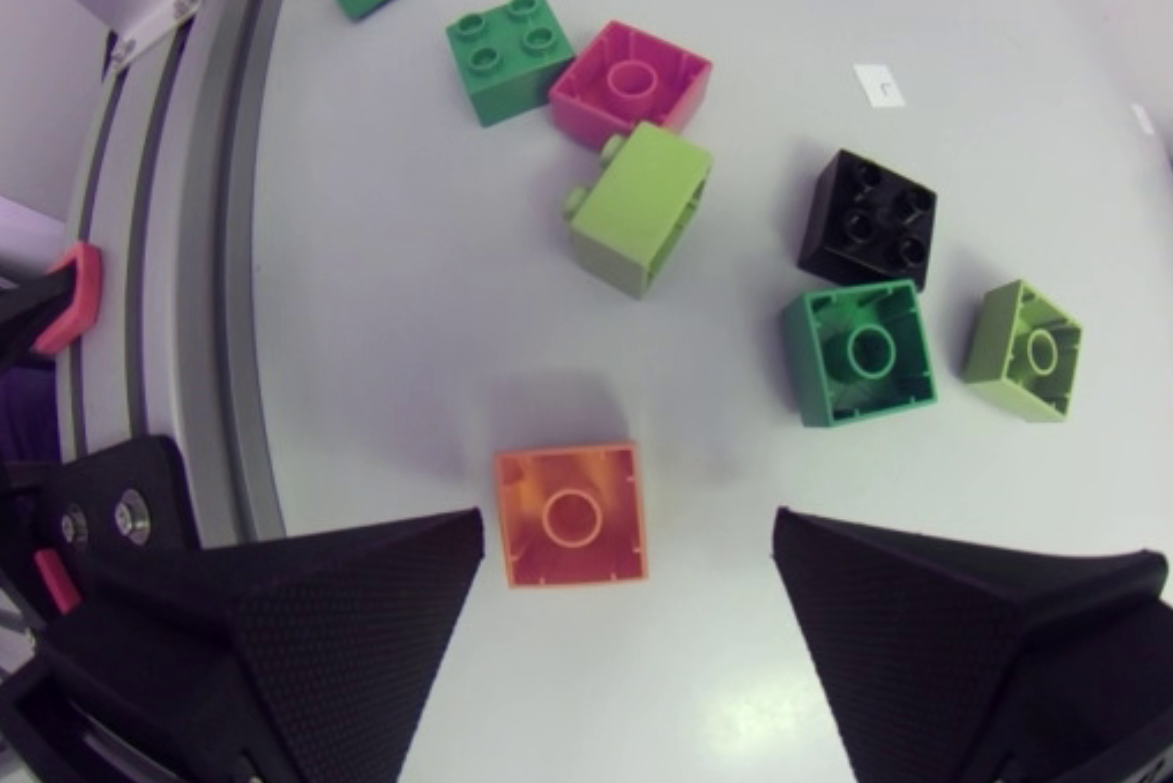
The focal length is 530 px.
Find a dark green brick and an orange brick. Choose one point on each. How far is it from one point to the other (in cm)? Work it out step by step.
Dark green brick: pixel (509, 51), depth ~ 12.3 cm
Orange brick: pixel (571, 516), depth ~ 11.6 cm
Gap across the image ~ 12.5 cm
Depth gap = 12.3 - 11.6 = 0.7 cm
Distance = sqrt(gap across the image**2 + depth gap**2) = sqrt(12.5**2 + 0.7**2) = 12.5 cm
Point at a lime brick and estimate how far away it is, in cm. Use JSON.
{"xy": [638, 206], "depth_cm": 10.8}
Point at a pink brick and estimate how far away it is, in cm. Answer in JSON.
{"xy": [626, 81], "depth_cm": 12.4}
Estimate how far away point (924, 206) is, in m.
0.122
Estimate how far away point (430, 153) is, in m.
0.140
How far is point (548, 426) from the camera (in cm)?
13.5
